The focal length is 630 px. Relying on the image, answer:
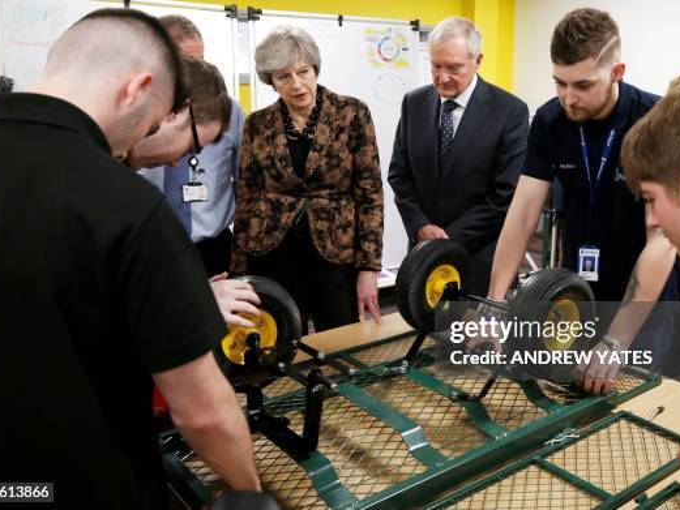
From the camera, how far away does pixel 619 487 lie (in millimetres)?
1314

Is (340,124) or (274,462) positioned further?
(340,124)

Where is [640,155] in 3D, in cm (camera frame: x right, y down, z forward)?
(54, -18, 110)

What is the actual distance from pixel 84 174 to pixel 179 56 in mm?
343

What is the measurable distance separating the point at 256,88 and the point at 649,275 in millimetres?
3410

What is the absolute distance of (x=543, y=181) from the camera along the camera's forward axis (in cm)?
215

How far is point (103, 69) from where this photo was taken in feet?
3.26

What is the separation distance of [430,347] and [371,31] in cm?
359

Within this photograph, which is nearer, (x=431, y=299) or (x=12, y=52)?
(x=431, y=299)

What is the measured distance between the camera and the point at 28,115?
35.3 inches

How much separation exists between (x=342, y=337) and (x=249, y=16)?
306 centimetres

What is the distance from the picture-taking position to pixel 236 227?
7.99 ft

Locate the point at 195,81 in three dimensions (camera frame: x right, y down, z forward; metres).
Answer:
(-0.38, -0.46, 1.66)

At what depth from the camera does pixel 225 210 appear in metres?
2.64

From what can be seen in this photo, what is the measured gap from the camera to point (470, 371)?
6.20 ft

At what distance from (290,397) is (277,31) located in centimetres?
135

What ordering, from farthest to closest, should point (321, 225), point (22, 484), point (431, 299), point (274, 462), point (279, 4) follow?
point (279, 4) → point (321, 225) → point (431, 299) → point (274, 462) → point (22, 484)

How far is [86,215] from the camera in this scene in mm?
841

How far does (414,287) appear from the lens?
1.83 m

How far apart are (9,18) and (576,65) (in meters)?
3.28

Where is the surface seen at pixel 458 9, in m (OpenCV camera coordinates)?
(1.15, -2.38, 6.04)

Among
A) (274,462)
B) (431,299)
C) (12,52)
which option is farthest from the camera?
(12,52)

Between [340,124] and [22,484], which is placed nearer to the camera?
[22,484]
